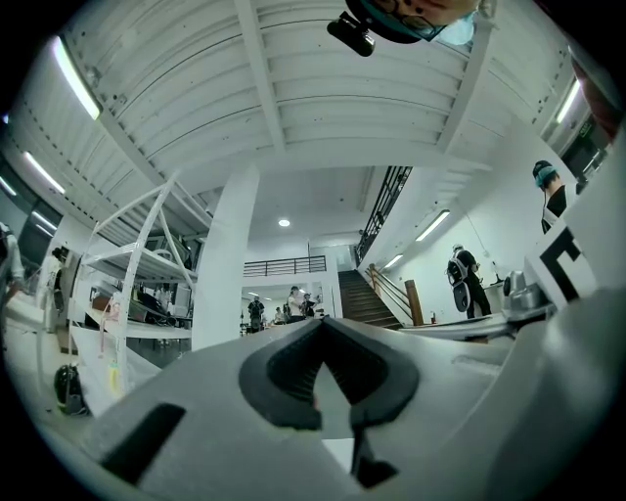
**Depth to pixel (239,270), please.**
1.042 meters from the camera.

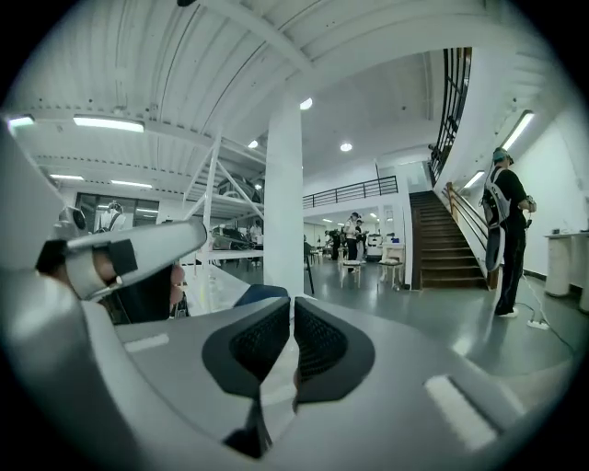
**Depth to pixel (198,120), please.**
1.551 meters from the camera.

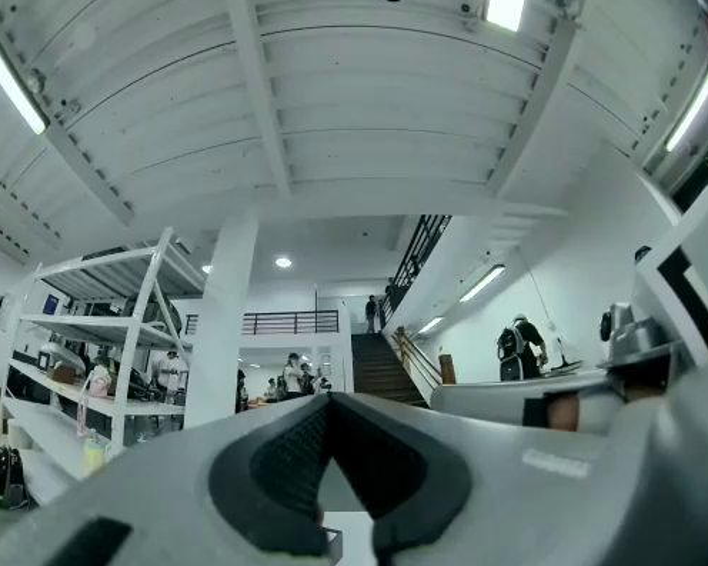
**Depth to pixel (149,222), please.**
1.713 meters from the camera.

